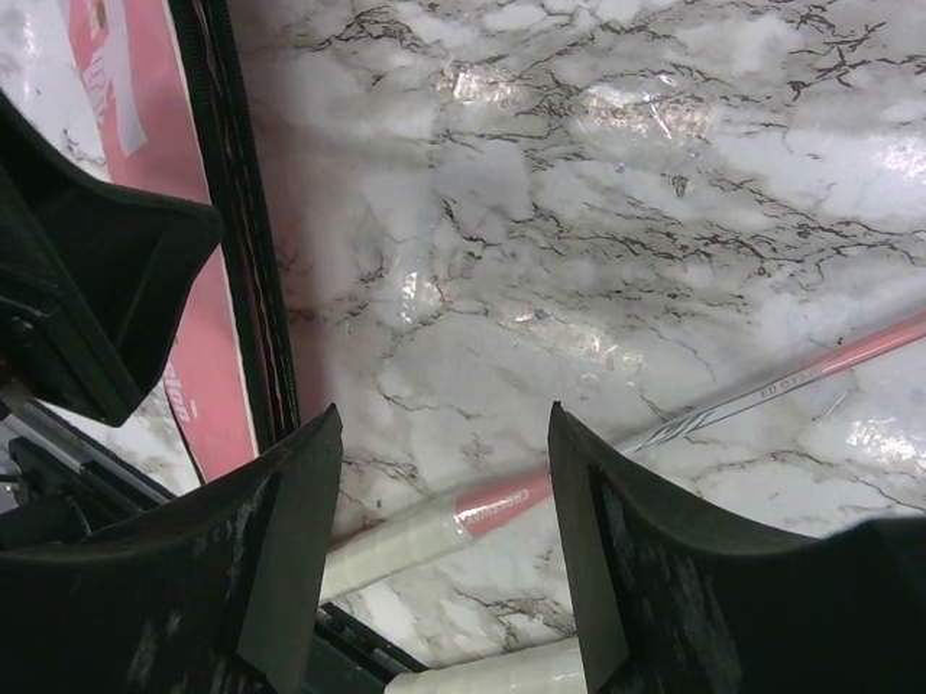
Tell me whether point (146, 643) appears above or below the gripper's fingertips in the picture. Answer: Below.
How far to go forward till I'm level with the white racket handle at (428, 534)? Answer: Roughly 0.021 m.
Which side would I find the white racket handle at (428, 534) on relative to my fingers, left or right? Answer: Left.
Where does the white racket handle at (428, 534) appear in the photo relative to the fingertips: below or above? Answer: Below.
